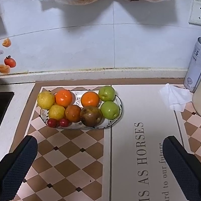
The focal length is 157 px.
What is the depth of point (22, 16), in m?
0.447
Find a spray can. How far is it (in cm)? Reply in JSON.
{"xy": [199, 62], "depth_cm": 46.5}
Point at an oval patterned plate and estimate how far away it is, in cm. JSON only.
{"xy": [108, 123], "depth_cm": 48.1}
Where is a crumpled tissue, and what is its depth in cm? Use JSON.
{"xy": [175, 95], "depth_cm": 53.7}
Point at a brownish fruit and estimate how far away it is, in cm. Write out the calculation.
Pixel: (91, 116)
Opposite edges: (85, 106), (95, 126)
Apparent span = √((95 - 85)² + (126 - 106)²) = 22 px
Actual span ≈ 6.6 cm
Depth = focal length · actual span / apparent span = 157 · 6.6 / 22 = 47.1 cm
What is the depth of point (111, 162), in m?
0.408
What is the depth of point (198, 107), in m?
0.475
